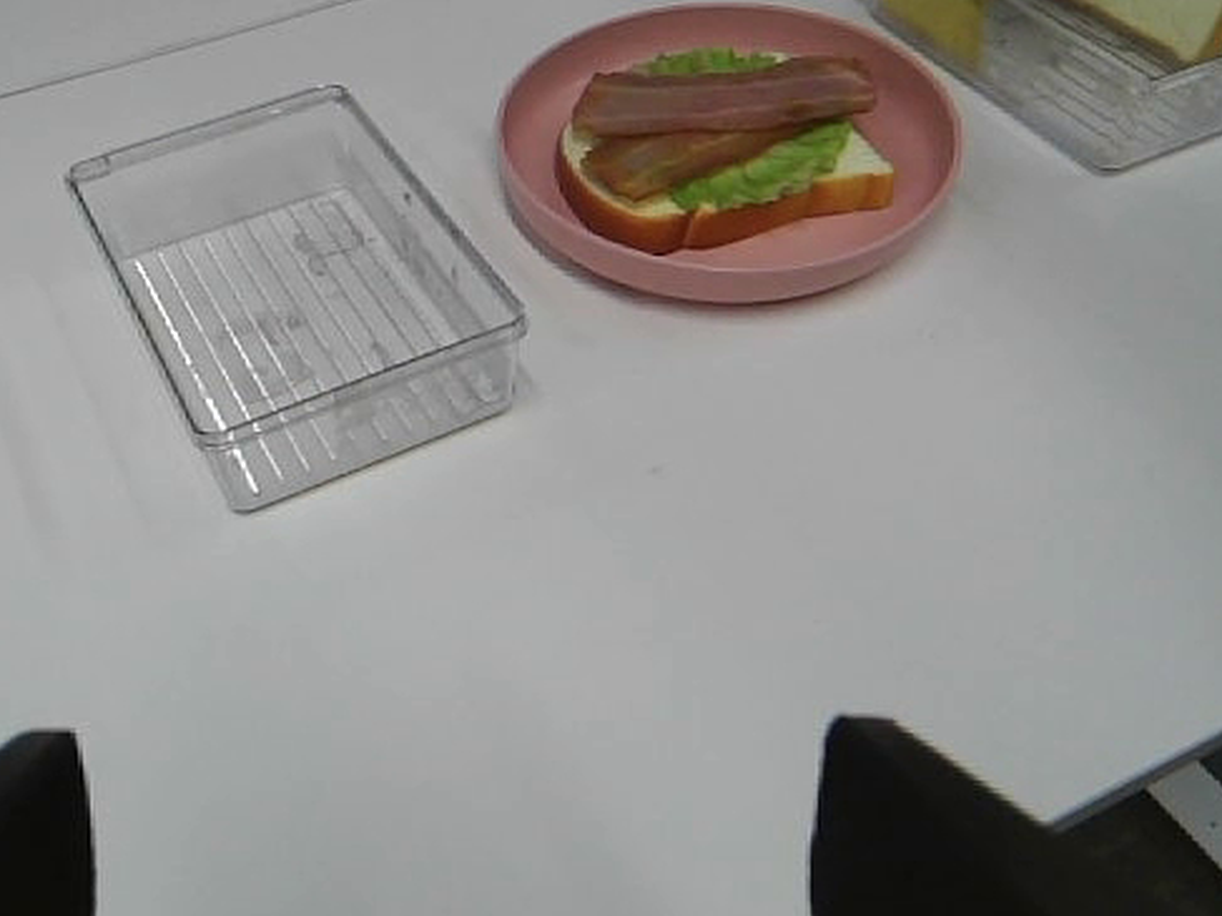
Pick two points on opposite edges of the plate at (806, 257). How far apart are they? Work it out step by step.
Actual size: about 20.3 cm
Opposite edges: (503, 154), (959, 154)
Apparent size = 959 - 503 = 456 px
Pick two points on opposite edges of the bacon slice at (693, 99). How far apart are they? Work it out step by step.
Actual size: about 13.7 cm
Opposite edges: (572, 110), (875, 85)
Apparent size = sqrt((875 - 572)^2 + (110 - 85)^2) = 304 px
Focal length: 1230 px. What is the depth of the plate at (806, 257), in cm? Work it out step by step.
Distance = focal length * actual size / apparent size = 1230 * 20.3 / 456 = 54.8 cm
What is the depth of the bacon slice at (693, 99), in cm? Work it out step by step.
Distance = focal length * actual size / apparent size = 1230 * 13.7 / 304 = 55.4 cm
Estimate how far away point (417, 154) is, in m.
0.619
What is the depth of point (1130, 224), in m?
0.556
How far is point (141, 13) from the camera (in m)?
0.724
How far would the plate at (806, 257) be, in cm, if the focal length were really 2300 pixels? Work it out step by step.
Distance = focal length * actual size / apparent size = 2300 * 20.3 / 456 = 102.4 cm
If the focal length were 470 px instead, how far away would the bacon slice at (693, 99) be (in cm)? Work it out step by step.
Distance = focal length * actual size / apparent size = 470 * 13.7 / 304 = 21.2 cm
